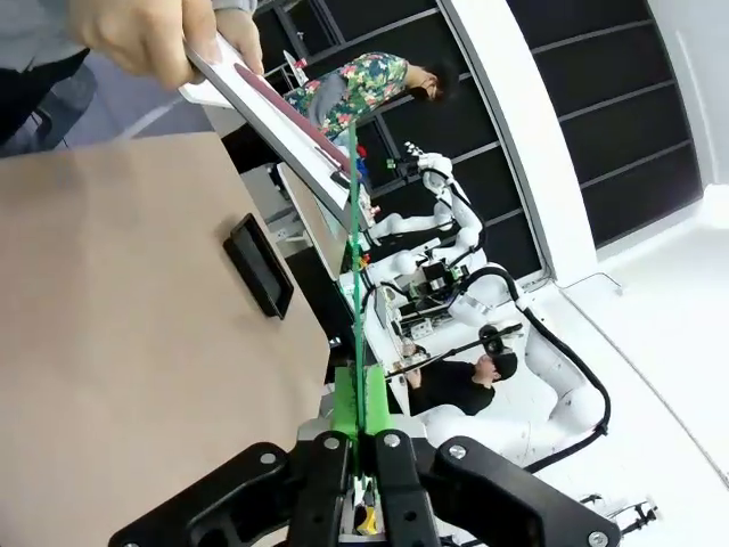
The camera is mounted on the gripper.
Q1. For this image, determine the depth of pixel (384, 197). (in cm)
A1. Estimated at 463.8cm.

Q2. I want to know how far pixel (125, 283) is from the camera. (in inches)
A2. About 16.2in from the camera.

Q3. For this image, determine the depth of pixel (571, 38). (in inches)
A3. 150.1in, roughly.

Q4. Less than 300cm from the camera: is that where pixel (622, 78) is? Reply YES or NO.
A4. NO

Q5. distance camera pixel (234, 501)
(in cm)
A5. Pixel (234, 501) sits about 8.7cm away.

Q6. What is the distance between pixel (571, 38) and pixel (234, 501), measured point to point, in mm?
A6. ~5318mm

